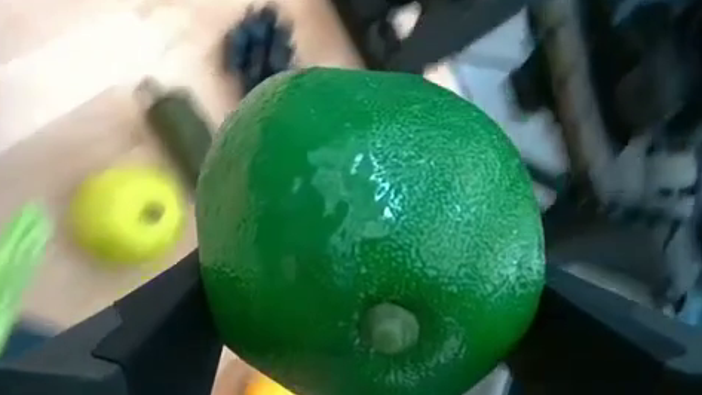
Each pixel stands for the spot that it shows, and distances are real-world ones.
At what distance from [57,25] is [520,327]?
1.198 ft

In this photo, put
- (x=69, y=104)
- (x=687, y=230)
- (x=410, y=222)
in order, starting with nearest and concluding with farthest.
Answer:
(x=410, y=222) < (x=687, y=230) < (x=69, y=104)

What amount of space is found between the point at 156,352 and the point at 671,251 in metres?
0.20

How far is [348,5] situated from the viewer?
0.54 metres

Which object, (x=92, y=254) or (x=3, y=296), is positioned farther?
(x=92, y=254)

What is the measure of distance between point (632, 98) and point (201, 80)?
328mm

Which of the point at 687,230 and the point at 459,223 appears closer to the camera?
the point at 459,223

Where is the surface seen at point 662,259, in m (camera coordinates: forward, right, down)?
(0.191, 0.117, 0.023)

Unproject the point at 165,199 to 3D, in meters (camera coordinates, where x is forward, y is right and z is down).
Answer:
(0.305, -0.121, 0.001)

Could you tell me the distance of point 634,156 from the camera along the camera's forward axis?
0.20 metres

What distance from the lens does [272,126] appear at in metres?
0.08

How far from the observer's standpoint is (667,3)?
173mm

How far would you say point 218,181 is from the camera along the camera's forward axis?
0.08 metres

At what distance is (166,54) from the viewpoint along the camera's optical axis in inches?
15.08

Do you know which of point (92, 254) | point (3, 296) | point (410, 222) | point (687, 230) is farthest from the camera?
point (92, 254)

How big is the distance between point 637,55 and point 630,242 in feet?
0.23

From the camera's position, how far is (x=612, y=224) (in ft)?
0.63

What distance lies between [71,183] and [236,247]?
0.989 feet

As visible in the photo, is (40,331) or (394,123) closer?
(394,123)

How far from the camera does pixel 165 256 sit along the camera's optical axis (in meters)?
0.37

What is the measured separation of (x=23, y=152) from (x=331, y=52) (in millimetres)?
334

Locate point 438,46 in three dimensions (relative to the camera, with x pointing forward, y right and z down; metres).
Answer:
(0.150, 0.027, -0.047)

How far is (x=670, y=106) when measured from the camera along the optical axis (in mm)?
181
